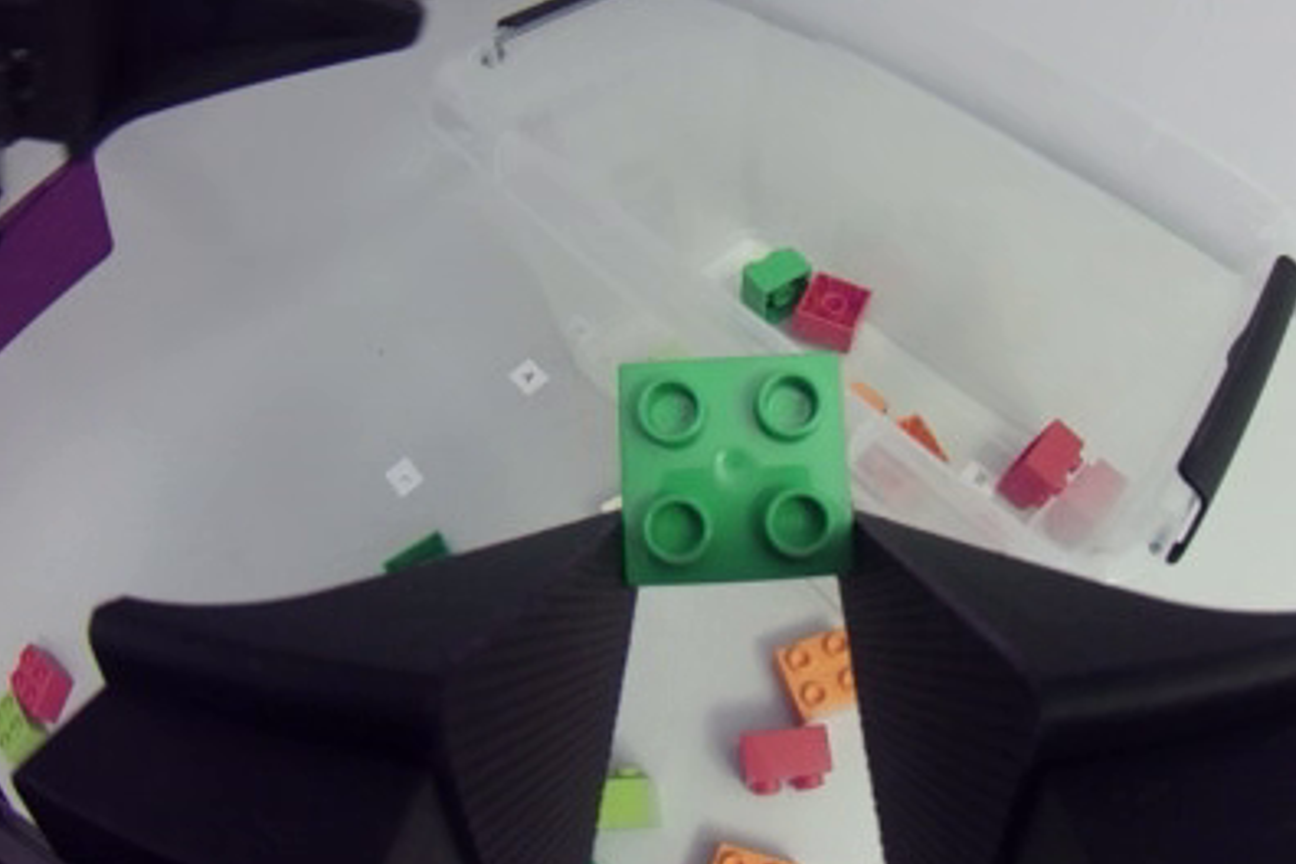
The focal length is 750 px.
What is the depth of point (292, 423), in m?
0.35
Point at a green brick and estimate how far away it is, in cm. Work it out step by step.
Location: (731, 472)
Opposite edges: (622, 475), (844, 463)
Size in the image = √((844 − 622)² + (475 − 463)²) = 222 px
Physical size ≈ 3.0 cm
Depth = focal length × physical size ÷ size in the image = 750 × 3.0 ÷ 222 = 10.1 cm
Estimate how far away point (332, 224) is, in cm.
45.1
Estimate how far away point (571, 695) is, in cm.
6.8
